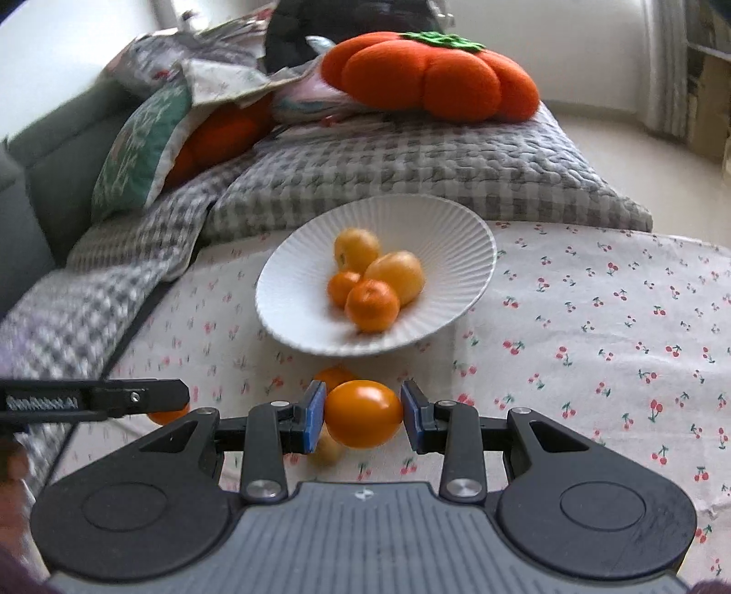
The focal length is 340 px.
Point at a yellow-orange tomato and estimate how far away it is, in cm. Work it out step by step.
Pixel: (364, 413)
Edge pixels: (363, 379), (363, 448)
Span in pixels = 448 - 379 = 69 px
Physical span: about 2.8 cm
Depth = focal length * physical span / span in pixels = 340 * 2.8 / 69 = 13.8 cm
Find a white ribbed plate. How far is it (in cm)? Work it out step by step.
Pixel: (452, 242)
Edge pixels: (257, 312), (493, 237)
Span in pixels = sqrt((493 - 257)^2 + (312 - 237)^2) = 248 px
Physical span: about 20.8 cm
Depth = focal length * physical span / span in pixels = 340 * 20.8 / 248 = 28.5 cm
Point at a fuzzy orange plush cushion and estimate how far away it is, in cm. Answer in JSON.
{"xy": [450, 77], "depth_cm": 36.3}
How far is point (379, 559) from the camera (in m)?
0.040
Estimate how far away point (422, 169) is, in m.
0.369
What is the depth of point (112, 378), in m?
0.328
